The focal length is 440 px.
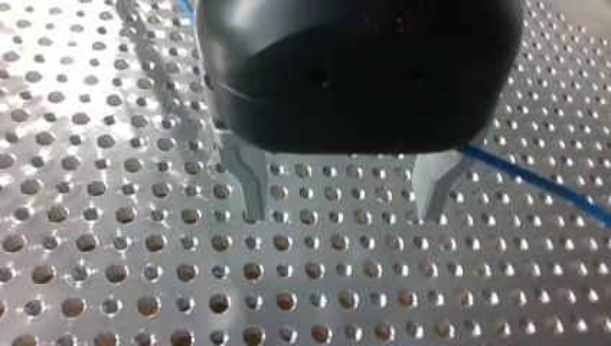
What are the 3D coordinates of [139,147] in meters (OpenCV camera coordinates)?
(-0.087, -0.020, 0.224)

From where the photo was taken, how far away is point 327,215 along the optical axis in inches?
8.72

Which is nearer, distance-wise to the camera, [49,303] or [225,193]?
[49,303]

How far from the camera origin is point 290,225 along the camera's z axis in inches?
8.44

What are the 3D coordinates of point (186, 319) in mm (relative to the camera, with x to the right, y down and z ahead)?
(-51, 55, 181)

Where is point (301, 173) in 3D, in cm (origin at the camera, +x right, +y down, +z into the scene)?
(-0.5, -0.7, 23.7)

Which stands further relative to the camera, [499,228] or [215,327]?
[499,228]

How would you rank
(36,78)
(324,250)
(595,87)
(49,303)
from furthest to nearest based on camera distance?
(595,87) → (36,78) → (324,250) → (49,303)

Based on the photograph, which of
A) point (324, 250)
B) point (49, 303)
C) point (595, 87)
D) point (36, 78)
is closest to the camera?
point (49, 303)

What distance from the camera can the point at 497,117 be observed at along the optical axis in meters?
0.287

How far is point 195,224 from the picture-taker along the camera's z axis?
206 millimetres

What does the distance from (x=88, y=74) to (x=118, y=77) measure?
0.016 m

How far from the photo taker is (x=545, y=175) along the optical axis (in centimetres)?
26.5

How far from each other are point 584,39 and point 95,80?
37.0cm

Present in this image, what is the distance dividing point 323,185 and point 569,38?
0.270 m

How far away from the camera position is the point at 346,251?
0.696ft

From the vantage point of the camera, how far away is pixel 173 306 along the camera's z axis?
0.601ft

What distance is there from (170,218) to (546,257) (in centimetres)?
19.3

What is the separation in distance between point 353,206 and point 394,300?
0.051 metres

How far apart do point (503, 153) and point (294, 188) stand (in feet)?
0.444

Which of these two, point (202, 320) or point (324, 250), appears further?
point (324, 250)

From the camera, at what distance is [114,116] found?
0.232 meters

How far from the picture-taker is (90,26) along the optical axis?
0.871 ft
